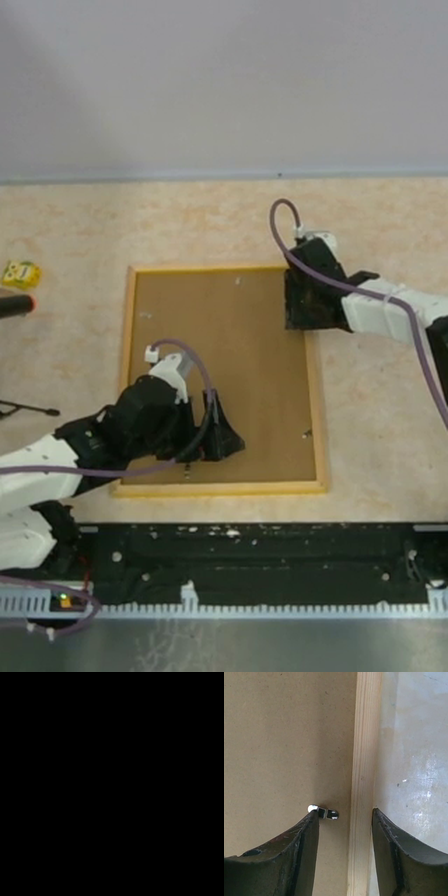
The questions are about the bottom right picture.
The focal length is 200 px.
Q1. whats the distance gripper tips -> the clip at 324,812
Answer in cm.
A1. Roughly 1.8 cm.

